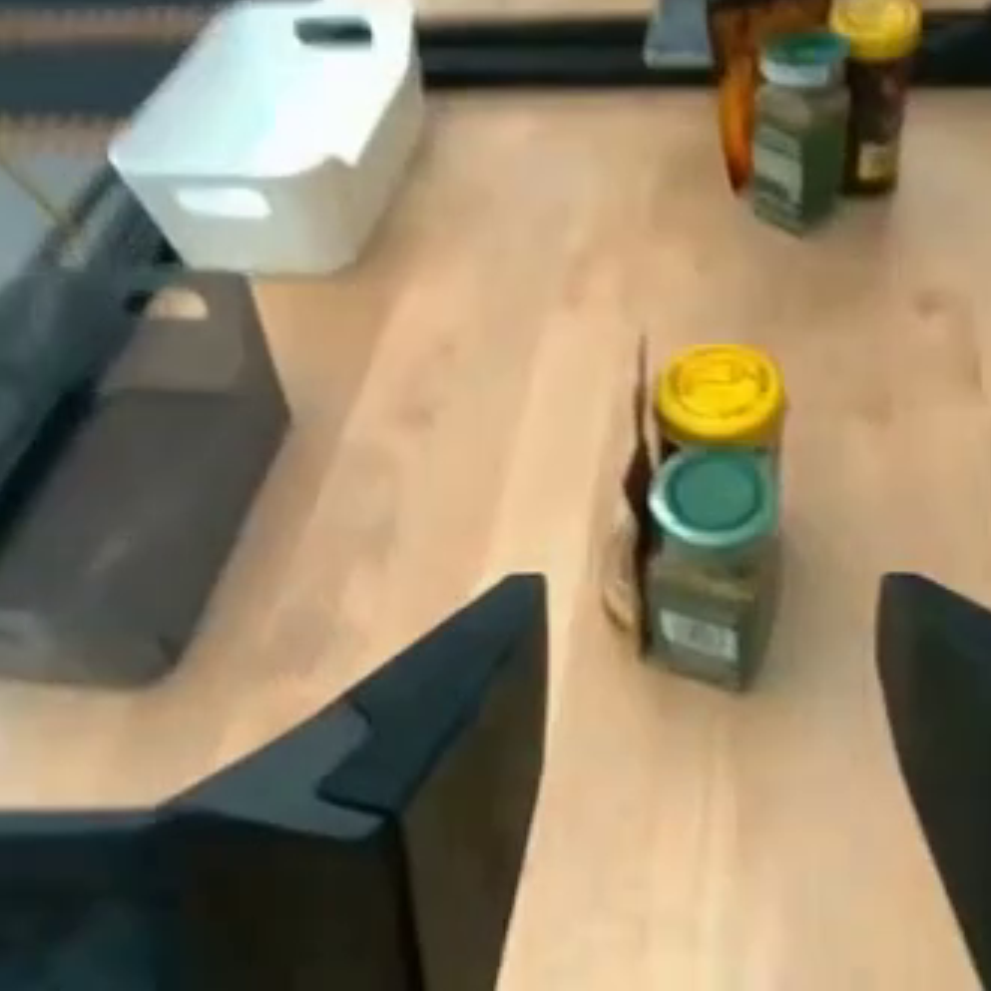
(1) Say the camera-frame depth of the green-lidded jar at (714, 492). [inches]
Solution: 13.1 in
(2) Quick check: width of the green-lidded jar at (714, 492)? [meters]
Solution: 0.047 m
